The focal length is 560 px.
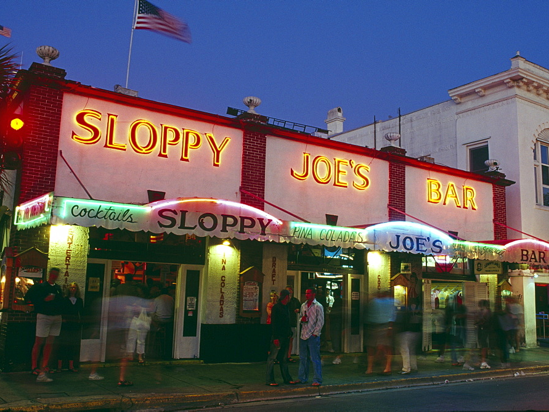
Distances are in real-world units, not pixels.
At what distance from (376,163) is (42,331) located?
10088mm

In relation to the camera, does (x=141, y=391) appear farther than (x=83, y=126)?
No

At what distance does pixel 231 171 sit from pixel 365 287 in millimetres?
5213

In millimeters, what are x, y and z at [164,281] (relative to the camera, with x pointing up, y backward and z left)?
(-1732, -12802, 2532)

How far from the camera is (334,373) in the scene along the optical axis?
11941 mm

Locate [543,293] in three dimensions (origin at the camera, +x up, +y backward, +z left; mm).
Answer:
(-3159, -20261, -9687)

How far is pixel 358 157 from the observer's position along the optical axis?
15823 mm

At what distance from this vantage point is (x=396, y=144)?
85.7 feet

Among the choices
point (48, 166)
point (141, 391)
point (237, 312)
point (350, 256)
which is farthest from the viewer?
point (350, 256)

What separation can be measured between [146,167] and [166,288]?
2.71 m

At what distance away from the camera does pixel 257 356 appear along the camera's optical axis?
43.6 ft

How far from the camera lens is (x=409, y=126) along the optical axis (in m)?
25.1

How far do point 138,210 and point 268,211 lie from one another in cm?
436

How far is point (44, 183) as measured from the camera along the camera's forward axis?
11.0 metres

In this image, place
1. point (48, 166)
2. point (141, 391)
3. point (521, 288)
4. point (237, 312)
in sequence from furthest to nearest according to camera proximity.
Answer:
point (521, 288) → point (237, 312) → point (48, 166) → point (141, 391)

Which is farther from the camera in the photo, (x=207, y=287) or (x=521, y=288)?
(x=521, y=288)

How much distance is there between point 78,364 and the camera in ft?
36.1

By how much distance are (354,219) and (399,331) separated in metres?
4.10

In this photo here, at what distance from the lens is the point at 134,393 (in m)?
8.84

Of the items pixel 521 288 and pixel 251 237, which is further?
pixel 521 288

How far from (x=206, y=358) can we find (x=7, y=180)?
5.87 metres

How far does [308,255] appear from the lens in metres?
14.8

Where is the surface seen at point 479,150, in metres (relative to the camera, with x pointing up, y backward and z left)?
(2.14, -21.53, -7.86)
